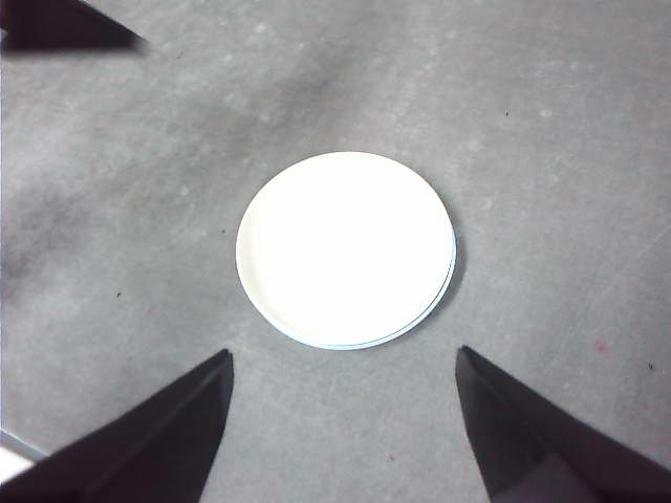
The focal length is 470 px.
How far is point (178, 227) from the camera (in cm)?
51.8
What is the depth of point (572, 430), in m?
0.08
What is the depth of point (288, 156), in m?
0.55
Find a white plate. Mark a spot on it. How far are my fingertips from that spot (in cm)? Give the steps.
Where the fingertips would meet: at (347, 363), depth ≈ 12.3 cm
White plate: at (346, 243), depth ≈ 47.5 cm
Forward = object depth − fingertip depth = 47.5 − 12.3 = 35.2 cm
Right of the fingertips ≈ 0.2 cm
Down from the fingertips ≈ -3.6 cm
Total distance = √(forward² + right² + down²) = √(35.2² + 0.2² + (-3.6)²) = 35.4 cm
